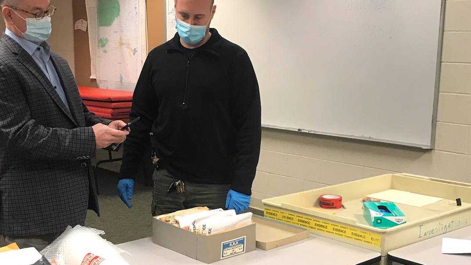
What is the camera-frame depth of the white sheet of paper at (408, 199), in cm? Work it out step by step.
Edges: (364, 200), (443, 199)
Physical size parallel to the image plane ≈ 35.2 cm
Size in pixels = √((443 - 364)² + (200 - 199)²) = 79 px
Focal length ≈ 640 px
Distance = focal length · physical size / size in pixels = 640 · 35.2 / 79 = 285.2 cm
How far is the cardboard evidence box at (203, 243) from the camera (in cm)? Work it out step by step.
Edges: (151, 239), (255, 243)
Physical size parallel to the image plane ≈ 34.1 cm
Size in pixels = √((255 - 151)² + (243 - 239)²) = 104 px
Distance = focal length · physical size / size in pixels = 640 · 34.1 / 104 = 209.8 cm
